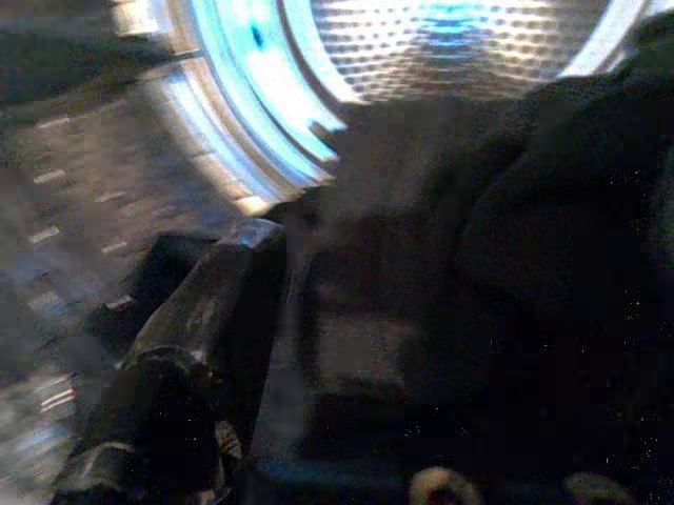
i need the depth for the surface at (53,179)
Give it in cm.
About 34.9 cm.
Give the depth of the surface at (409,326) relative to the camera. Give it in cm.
Around 9.3 cm.
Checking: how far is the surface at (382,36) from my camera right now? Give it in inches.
Approximately 18.1 in.
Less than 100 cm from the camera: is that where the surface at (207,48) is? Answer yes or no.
Yes
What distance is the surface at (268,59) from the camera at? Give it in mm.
467 mm.
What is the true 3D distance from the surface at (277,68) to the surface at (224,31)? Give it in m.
Best guess: 0.068 m.
